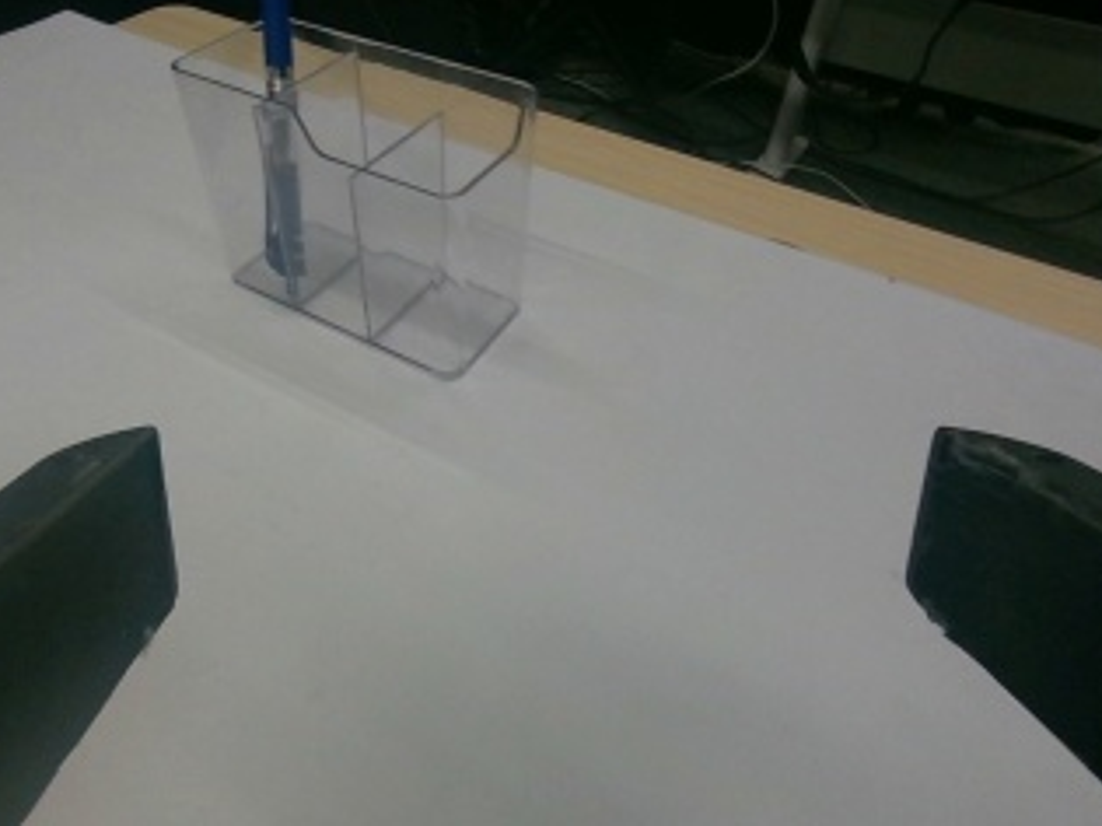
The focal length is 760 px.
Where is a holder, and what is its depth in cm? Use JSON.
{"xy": [365, 204], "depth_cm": 26.6}
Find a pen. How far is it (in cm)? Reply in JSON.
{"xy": [285, 145], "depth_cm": 26.8}
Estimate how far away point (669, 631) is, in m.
0.235
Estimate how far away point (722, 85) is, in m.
1.901
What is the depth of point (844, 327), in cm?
33.3
